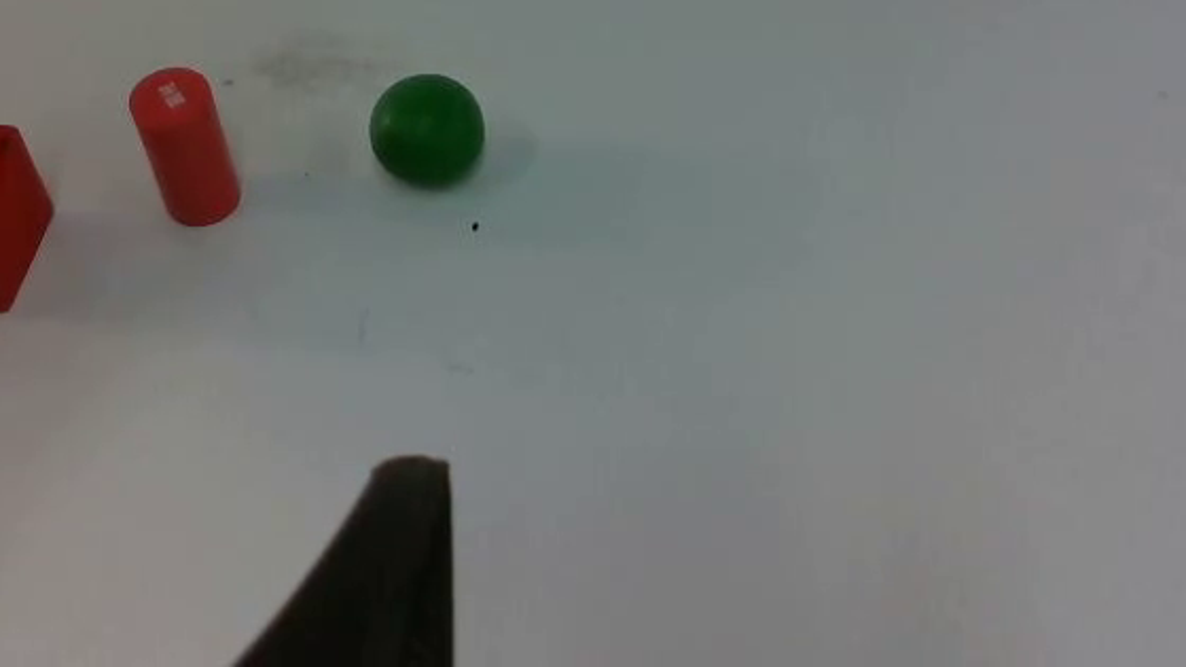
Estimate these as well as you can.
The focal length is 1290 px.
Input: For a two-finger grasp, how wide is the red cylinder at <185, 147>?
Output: Roughly 2.9 centimetres.
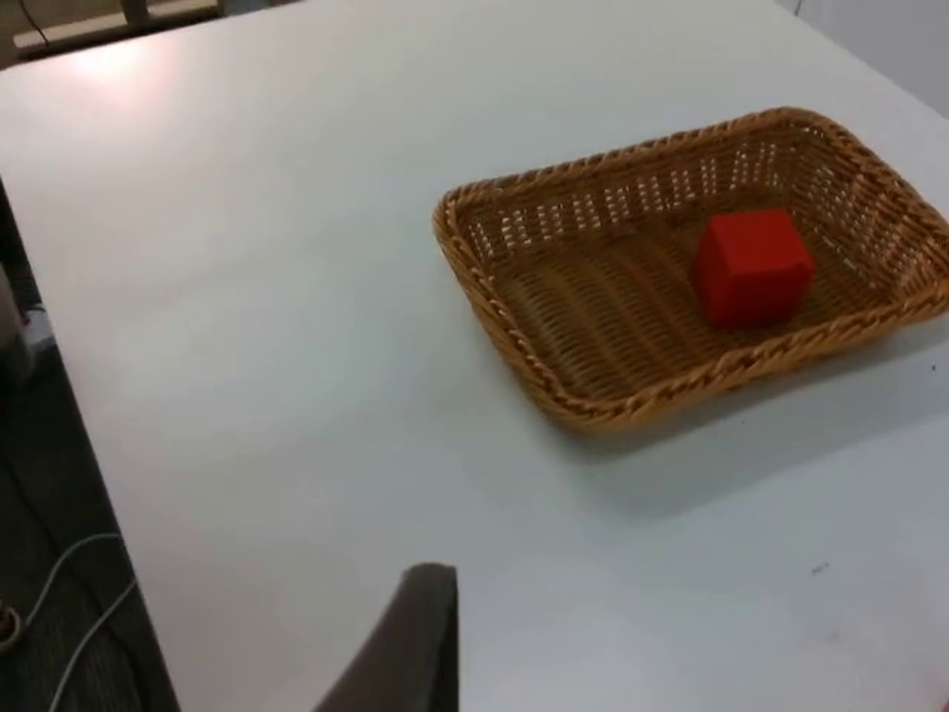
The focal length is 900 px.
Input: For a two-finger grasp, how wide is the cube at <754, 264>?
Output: Roughly 7.6 centimetres.
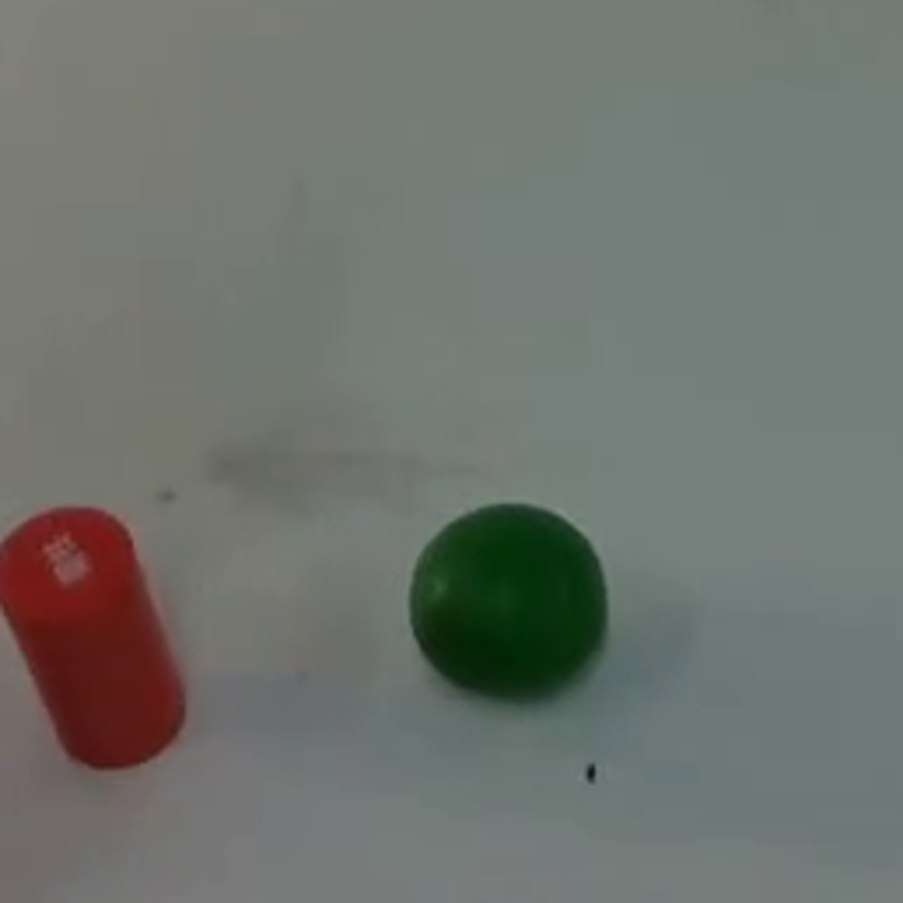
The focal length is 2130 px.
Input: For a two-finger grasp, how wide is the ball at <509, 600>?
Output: Roughly 4.4 centimetres.
